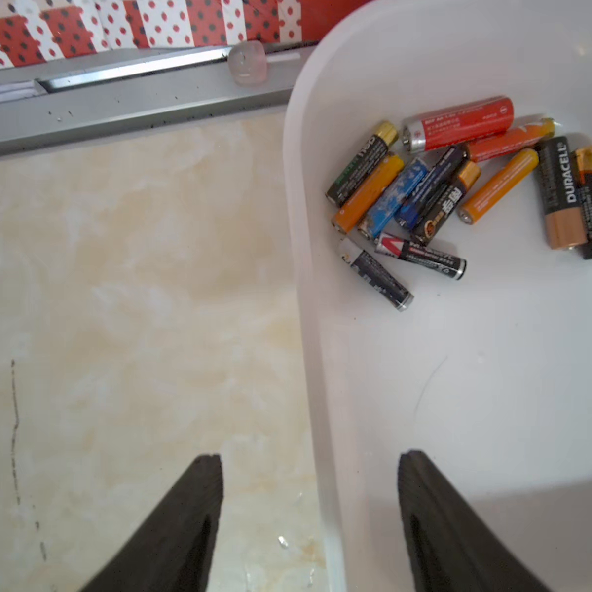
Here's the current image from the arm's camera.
Operator: In the hand cam, gripper up or down to aim squarely at the batteries at pixel (x=460, y=179)?
Robot: up
Operator: In image terms, is the batteries at pixel (x=460, y=179) left of the end effector? Write 1 for yes and 0 for no.
Robot: 0
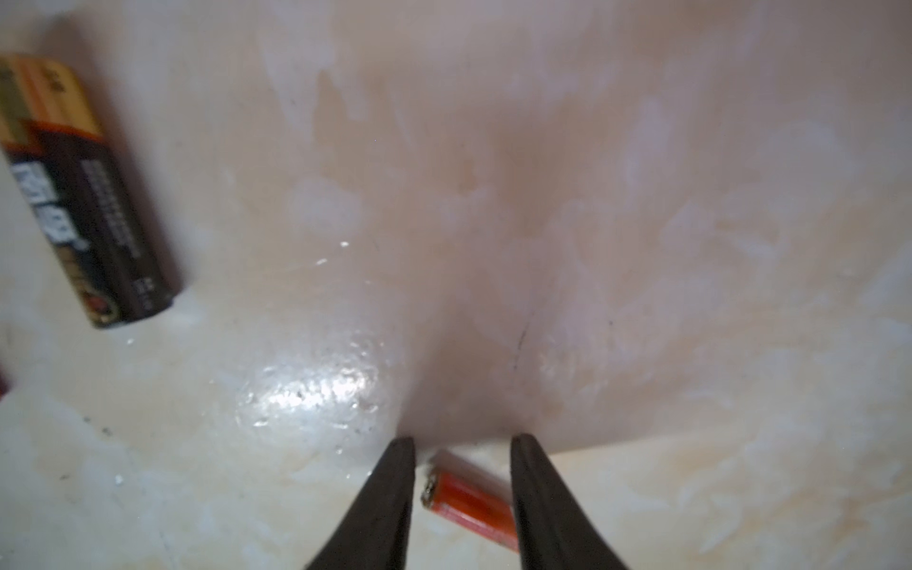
Operator: In the hand cam, gripper up or down to aim squarely at the box at pixel (x=83, y=197)?
Robot: up
Operator: In image terms, is the box at pixel (x=83, y=197) left of the end effector? Write 1 for yes and 0 for no.
Robot: 1
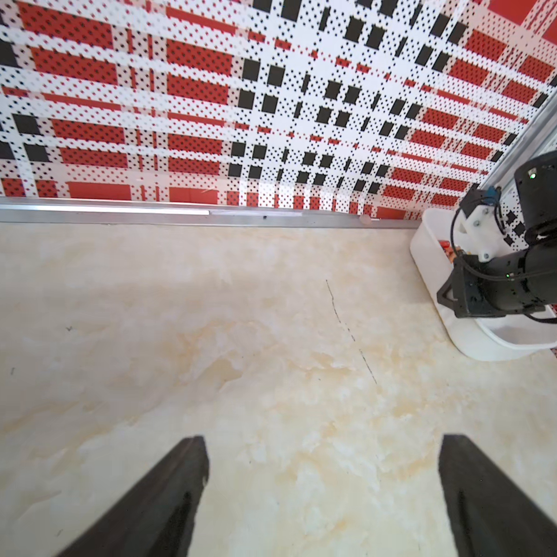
Operator: In image terms, is the box at pixel (x=493, y=345) left of the end effector? Write 1 for yes and 0 for no.
Robot: 0
